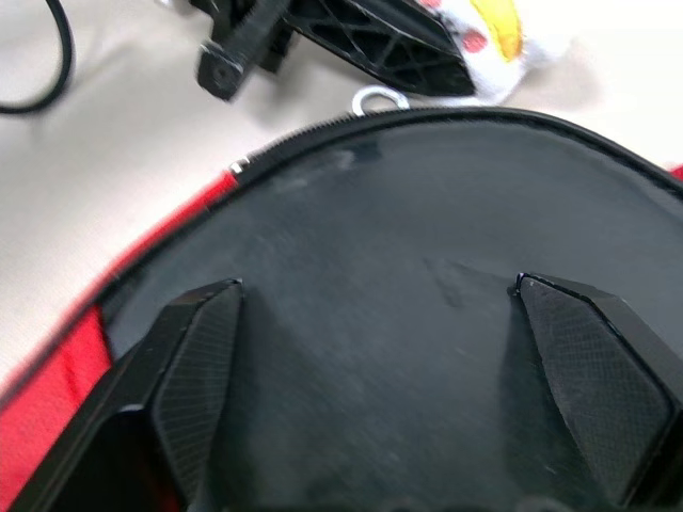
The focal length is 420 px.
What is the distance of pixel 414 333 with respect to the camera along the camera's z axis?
0.100m

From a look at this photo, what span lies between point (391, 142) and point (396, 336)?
0.182 ft

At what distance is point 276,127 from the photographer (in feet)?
0.490

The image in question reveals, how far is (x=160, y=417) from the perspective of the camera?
6.1cm

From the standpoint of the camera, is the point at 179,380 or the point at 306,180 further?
the point at 306,180

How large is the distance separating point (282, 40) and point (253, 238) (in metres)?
0.076

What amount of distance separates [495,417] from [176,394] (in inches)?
2.57

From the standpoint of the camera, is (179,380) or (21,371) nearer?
(179,380)

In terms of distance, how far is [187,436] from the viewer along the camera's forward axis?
68 millimetres

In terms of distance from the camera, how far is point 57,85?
160 mm

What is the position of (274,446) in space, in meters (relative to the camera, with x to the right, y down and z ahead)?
(-0.012, 0.039, 0.087)

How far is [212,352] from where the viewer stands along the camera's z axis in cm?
8.2

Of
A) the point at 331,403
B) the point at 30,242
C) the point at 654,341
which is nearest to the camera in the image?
the point at 654,341

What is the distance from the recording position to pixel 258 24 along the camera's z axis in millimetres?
124

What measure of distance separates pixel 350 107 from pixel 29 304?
11.7 centimetres

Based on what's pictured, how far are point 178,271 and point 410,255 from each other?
0.188ft

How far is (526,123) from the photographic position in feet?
0.430

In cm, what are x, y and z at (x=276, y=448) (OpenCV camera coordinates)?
(-1.2, 4.0, 8.6)

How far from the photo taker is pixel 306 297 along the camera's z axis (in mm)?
103

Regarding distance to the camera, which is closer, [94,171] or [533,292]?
[533,292]

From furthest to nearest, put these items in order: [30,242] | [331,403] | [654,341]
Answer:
[30,242]
[331,403]
[654,341]

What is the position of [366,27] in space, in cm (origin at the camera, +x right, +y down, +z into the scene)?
(1.0, -7.1, 13.0)

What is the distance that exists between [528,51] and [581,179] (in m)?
0.052
